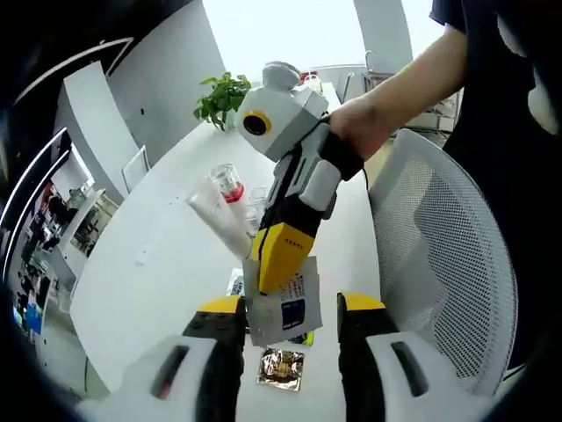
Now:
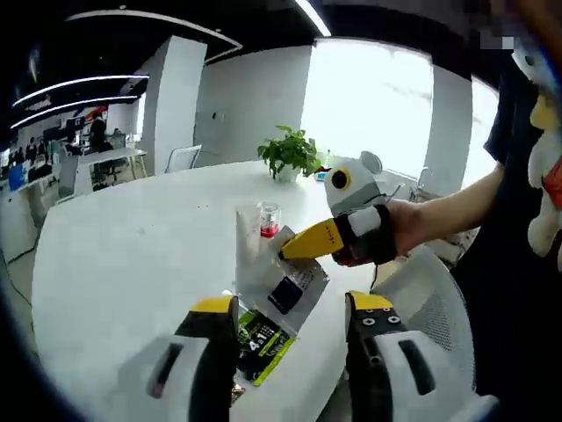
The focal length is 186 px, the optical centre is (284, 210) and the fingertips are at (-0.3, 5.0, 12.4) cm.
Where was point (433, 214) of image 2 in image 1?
[390, 100]
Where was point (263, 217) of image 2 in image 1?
[221, 184]
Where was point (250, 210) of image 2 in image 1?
[203, 188]
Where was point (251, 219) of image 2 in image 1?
[209, 196]
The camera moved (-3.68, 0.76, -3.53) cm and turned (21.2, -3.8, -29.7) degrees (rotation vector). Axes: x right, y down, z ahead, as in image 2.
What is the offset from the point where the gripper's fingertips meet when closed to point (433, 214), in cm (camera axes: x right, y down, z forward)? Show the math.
Same point in image 1: (390, 100)
Lens distortion: too large to triangulate
Depth ~ 19.3 cm
Right of the camera ~ 20.2 cm
Down from the camera ~ 0.5 cm
Offset = (right, down, depth) - fingertips = (20.2, 0.5, 19.3) - (-0.3, 5.0, 12.4) = (20.5, -4.5, 6.9) cm
Would the fingertips close on that exact spot? no
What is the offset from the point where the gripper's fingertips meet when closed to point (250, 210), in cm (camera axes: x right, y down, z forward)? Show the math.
Same point in image 1: (203, 188)
Lens distortion: too large to triangulate
Depth ~ 26.4 cm
Right of the camera = (x - centre x) * depth / focal length = (250 - 284) * 26.4 / 186 = -4.8 cm
Down from the camera = (y - centre y) * depth / focal length = (210 - 210) * 26.4 / 186 = 0.0 cm
Offset = (right, down, depth) - fingertips = (-4.8, 0.0, 26.4) - (-0.3, 5.0, 12.4) = (-4.5, -5.0, 14.0) cm
Would the fingertips close on that exact spot? no
